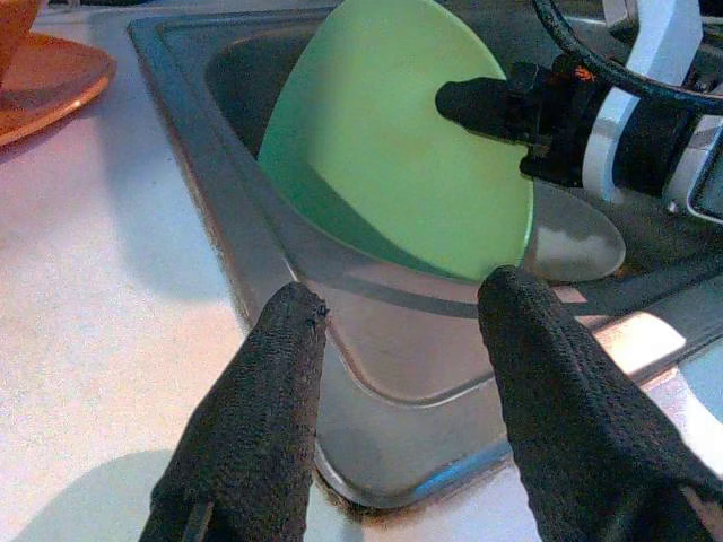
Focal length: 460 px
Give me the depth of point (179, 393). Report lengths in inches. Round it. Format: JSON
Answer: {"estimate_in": 5}
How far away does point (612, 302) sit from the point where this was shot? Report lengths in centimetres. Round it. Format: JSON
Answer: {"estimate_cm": 16}
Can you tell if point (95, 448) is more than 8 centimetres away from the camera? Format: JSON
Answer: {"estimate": true}
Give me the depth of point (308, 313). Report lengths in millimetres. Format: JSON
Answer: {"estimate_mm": 92}
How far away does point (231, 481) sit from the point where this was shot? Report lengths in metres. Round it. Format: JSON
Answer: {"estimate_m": 0.06}
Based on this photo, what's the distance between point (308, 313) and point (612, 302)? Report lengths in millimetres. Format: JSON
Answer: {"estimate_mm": 117}
